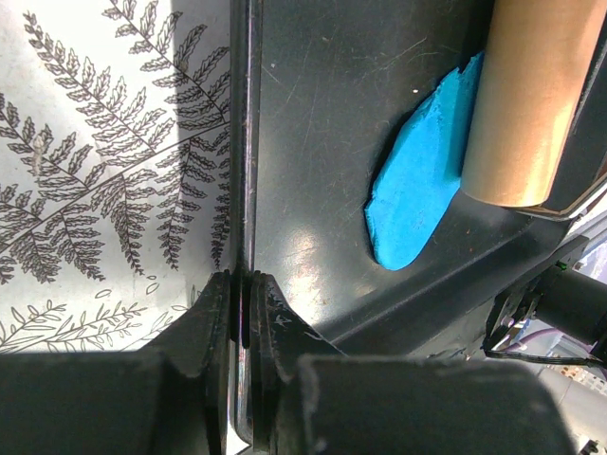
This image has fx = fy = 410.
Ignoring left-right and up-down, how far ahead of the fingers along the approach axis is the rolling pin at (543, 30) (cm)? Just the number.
8.7
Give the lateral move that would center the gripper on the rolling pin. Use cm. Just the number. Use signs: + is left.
-12.1
